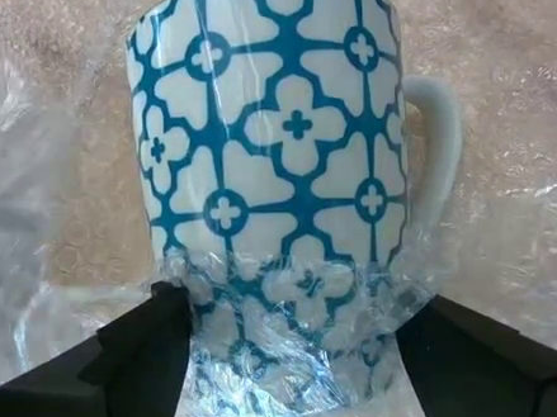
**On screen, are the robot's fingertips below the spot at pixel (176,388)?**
no

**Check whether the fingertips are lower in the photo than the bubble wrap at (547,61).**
yes

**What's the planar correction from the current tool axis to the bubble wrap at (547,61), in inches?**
right: 3.6 in, up: 2.4 in

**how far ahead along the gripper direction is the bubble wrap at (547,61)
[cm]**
5.6 cm

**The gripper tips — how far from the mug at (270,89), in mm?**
55 mm

